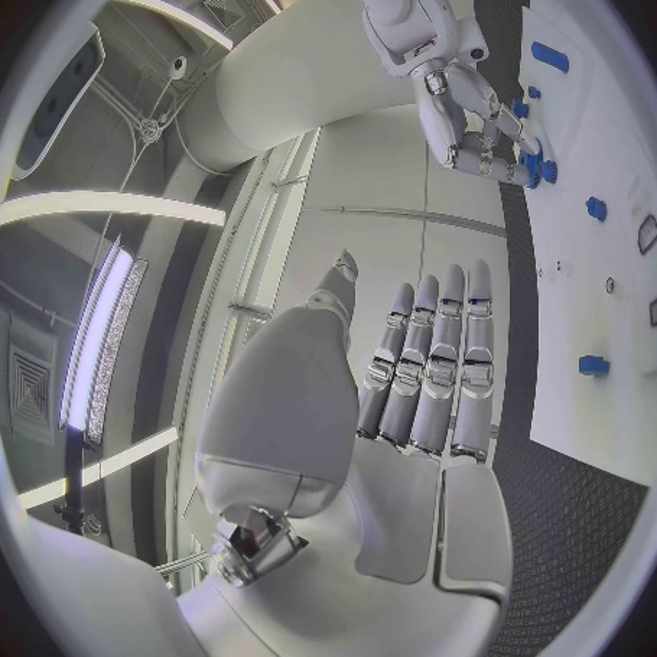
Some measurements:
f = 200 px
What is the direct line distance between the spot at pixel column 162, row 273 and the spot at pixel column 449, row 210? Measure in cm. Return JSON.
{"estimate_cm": 266}
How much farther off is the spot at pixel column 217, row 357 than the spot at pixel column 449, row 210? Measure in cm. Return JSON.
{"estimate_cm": 93}
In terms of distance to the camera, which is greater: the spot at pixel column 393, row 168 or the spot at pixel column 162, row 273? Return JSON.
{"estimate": "spot at pixel column 162, row 273"}
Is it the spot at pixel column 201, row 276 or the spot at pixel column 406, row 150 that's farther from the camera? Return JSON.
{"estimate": "spot at pixel column 201, row 276"}
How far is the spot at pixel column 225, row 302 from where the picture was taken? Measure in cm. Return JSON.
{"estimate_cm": 183}
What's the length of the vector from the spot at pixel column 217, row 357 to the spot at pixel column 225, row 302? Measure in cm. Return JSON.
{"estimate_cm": 46}
